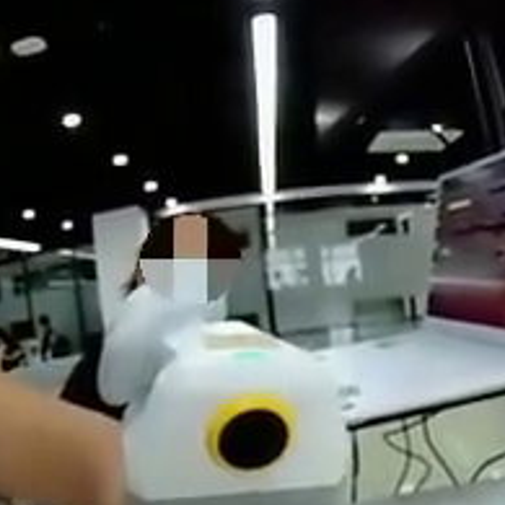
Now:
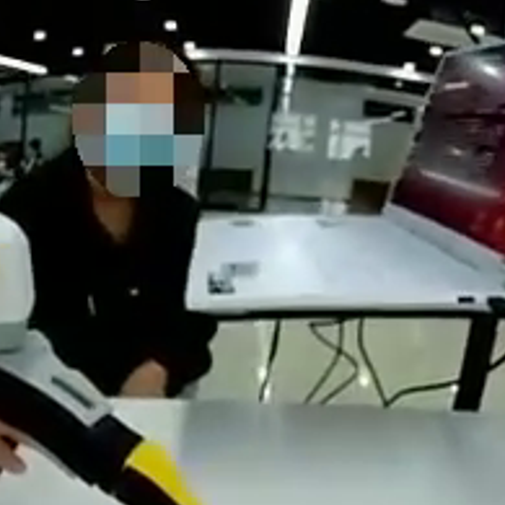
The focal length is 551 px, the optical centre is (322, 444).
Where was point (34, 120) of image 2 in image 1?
[39, 297]
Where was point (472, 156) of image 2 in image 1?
[490, 261]
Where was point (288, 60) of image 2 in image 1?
[266, 199]
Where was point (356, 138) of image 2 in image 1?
[345, 261]
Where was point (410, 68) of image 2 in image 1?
[382, 181]
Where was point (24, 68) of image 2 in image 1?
[19, 248]
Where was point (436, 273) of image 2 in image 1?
[490, 362]
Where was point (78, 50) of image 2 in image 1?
[68, 223]
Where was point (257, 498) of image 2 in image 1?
out of view
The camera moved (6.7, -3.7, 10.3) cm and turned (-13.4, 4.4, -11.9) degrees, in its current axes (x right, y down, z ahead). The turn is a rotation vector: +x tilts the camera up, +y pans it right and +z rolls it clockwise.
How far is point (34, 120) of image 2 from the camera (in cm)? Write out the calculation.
In image 1: (39, 297)
Lens distortion: too large to triangulate
Estimated depth ≈ 443.7 cm
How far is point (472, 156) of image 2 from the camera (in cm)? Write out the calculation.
In image 1: (490, 261)
Lens distortion: too large to triangulate
Estimated depth ≈ 47.3 cm
